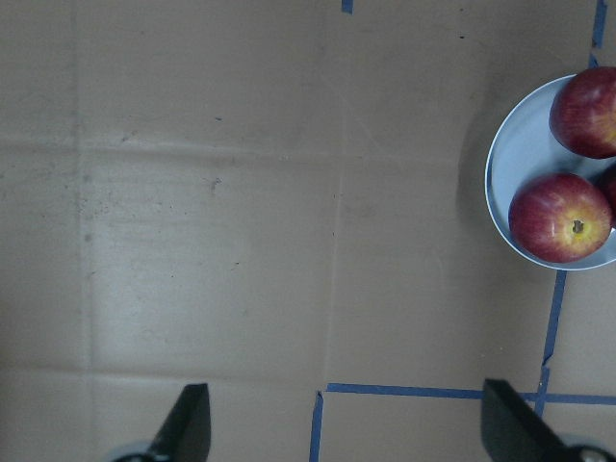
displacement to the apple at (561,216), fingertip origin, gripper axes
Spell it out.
One hundred ninety-six millimetres to the right; forty-nine millimetres up; two hundred nineteen millimetres forward.

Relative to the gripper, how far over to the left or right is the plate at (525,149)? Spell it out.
One hundred ninety millimetres to the right.

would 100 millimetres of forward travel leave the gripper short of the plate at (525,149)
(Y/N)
Y.

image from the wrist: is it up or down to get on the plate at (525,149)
Up.

